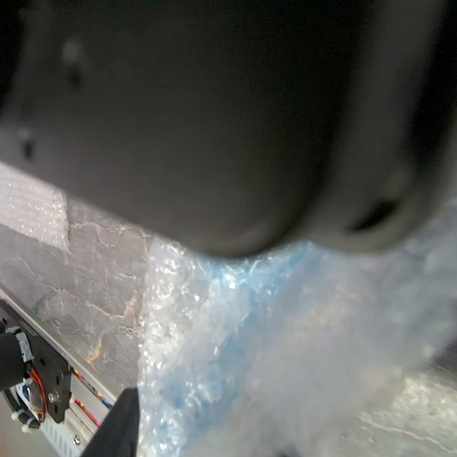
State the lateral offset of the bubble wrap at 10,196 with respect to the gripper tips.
For the bubble wrap at 10,196: 231 millimetres left.
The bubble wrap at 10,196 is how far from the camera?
Its depth is about 364 millimetres.
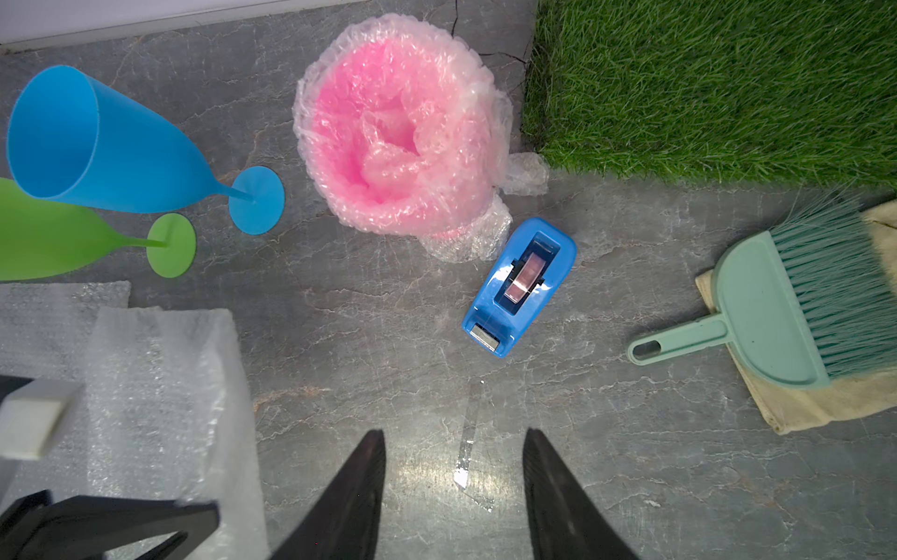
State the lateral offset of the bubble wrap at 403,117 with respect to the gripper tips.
For the bubble wrap at 403,117: 29 millimetres left.
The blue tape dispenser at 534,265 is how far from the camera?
Its depth is about 251 millimetres.
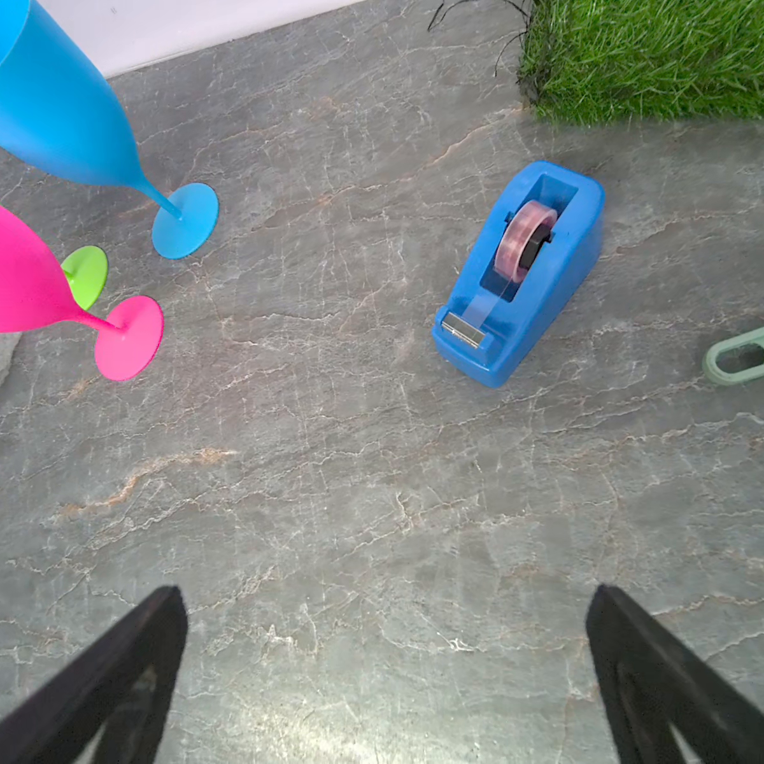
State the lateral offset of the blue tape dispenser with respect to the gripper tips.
For the blue tape dispenser: 81 millimetres right.
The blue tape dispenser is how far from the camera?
Its depth is about 235 millimetres.
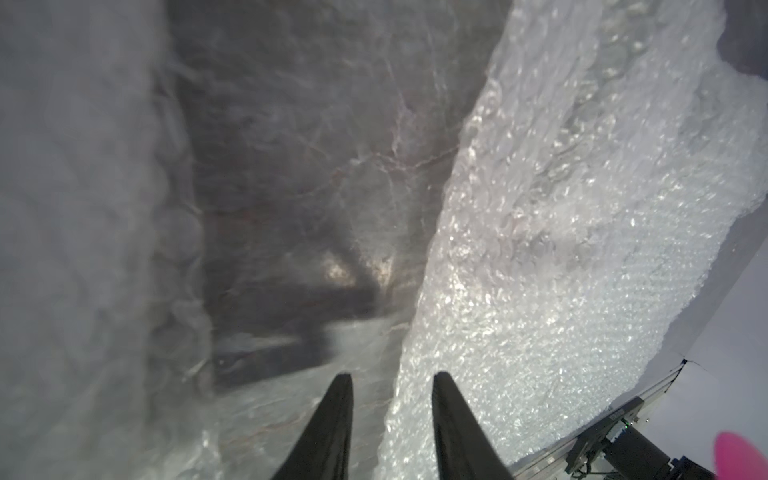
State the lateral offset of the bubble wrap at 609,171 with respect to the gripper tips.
For the bubble wrap at 609,171: 111 millimetres right.
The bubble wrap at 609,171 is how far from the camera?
Its depth is about 134 millimetres.
